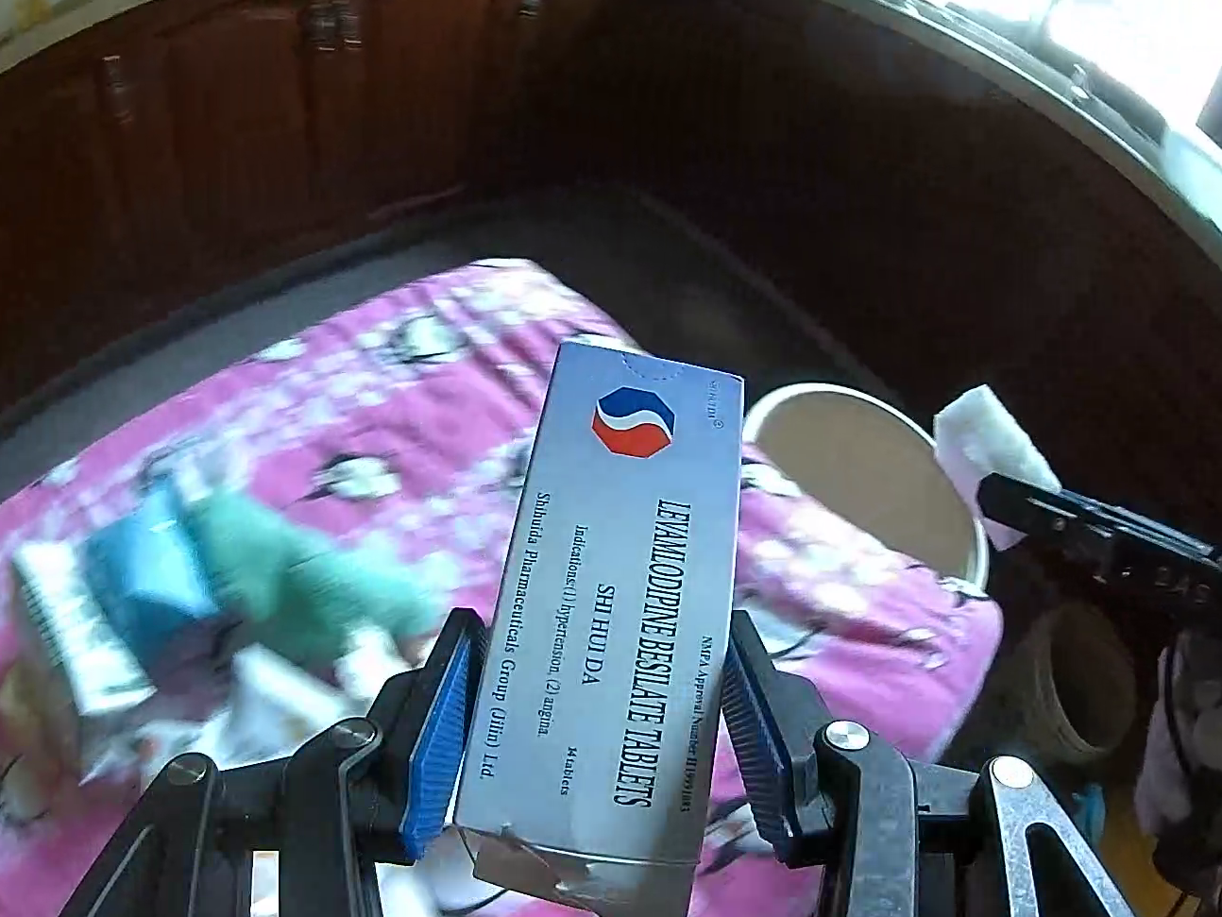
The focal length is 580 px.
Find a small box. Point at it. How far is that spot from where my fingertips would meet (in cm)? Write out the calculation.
Where the fingertips would meet: pixel (596, 640), depth ≈ 13.1 cm
Small box: pixel (593, 733), depth ≈ 9.8 cm
Forward = object depth - fingertip depth = 9.8 - 13.1 = -3.3 cm
Right of the fingertips ≈ 0.0 cm
Down from the fingertips ≈ 0.9 cm
Distance = √(forward² + right² + down²) = √((-3.3)² + 0.0² + 0.9²) = 3.4 cm
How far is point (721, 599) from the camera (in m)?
0.110
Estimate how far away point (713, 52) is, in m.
1.065
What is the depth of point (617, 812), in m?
0.091
